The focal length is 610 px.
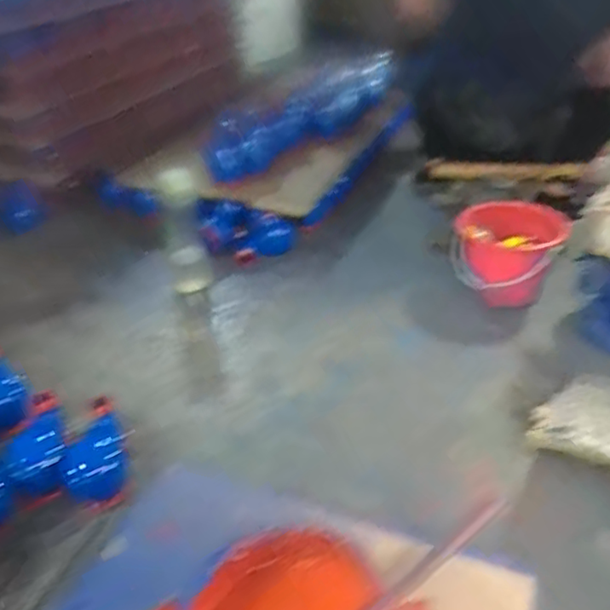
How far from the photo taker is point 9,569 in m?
0.857

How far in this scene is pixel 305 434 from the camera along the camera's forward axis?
105.1 cm

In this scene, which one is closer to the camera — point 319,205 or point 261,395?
point 261,395

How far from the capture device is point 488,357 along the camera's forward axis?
1063 millimetres

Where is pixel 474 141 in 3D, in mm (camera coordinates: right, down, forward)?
(397, -381, 1431)

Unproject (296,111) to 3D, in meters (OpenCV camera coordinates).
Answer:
(-0.026, -0.566, 1.790)

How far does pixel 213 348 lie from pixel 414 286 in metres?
0.427

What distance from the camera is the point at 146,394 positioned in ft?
3.583

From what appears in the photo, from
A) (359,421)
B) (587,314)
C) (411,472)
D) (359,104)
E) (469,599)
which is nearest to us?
(469,599)

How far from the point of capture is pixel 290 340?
119.7cm

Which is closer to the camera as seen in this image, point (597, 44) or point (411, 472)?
point (411, 472)

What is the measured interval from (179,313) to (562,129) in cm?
96.7

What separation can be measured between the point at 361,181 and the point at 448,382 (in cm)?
85.1

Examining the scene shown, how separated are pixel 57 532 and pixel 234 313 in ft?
1.822

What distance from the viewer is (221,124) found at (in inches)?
65.74

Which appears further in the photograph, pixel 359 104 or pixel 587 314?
pixel 359 104

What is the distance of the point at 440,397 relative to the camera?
1.031 m

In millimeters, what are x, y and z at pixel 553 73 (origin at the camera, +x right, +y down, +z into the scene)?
(544, -507, 1344)

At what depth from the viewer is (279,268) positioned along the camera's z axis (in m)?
1.407

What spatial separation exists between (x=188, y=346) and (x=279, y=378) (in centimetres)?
19.0

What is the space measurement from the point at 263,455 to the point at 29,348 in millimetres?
682

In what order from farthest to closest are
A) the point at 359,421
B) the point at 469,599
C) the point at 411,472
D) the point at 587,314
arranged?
the point at 587,314, the point at 359,421, the point at 411,472, the point at 469,599

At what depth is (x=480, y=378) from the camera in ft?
3.383
